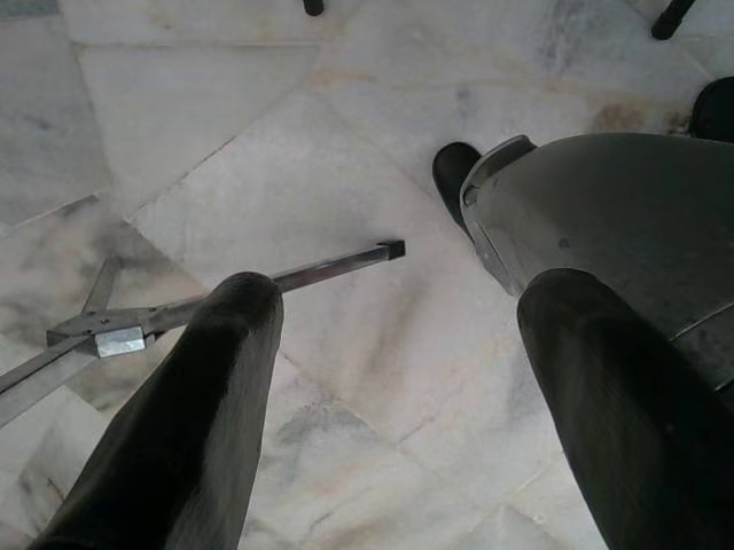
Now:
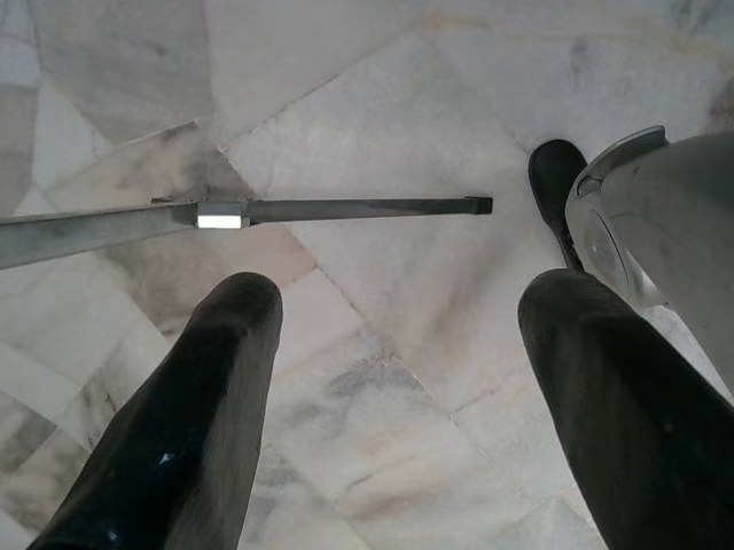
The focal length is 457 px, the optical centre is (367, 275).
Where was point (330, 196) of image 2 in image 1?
[247, 256]
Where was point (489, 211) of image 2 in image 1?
[402, 253]
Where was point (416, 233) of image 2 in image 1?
[337, 281]
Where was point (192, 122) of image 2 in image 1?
[91, 195]
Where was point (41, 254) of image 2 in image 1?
out of view
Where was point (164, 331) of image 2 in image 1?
[99, 407]
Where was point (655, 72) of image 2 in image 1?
[534, 110]
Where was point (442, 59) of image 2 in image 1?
[336, 113]
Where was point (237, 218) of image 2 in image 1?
[140, 340]
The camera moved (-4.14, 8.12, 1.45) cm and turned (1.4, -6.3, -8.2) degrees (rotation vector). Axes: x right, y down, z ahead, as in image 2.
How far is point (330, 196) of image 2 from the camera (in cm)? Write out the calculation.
Match in image 1: (247, 256)
Lens distortion: small
Without the rotation = (247, 256) rotated by (-1.4, 6.3, 8.2) degrees = (302, 254)
Disparity in y = 254 − 196 = 58 px
Pixels from centre = 254 − 275 = -21 px
Depth = (focal length × move down − pixels from centre × move ahead) / disparity = (457 × 8.12 − (-21) × 1.45) / 58 = (3710.84 − (-30.45)) / 58 = 3741.29 / 58 = 64.5 cm
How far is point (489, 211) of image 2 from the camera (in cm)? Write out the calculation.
Match in image 1: (402, 253)
Lens distortion: small
Without the rotation = (402, 253) rotated by (-1.4, 6.3, 8.2) degrees = (455, 273)
Disparity in y = 273 − 211 = 62 px
Pixels from centre = 273 − 275 = -2 px
Depth = (focal length × move down − pixels from centre × move ahead) / disparity = (457 × 8.12 − (-2) × 1.45) / 62 = (3710.84 − (-2.9)) / 62 = 3713.74 / 62 = 59.9 cm
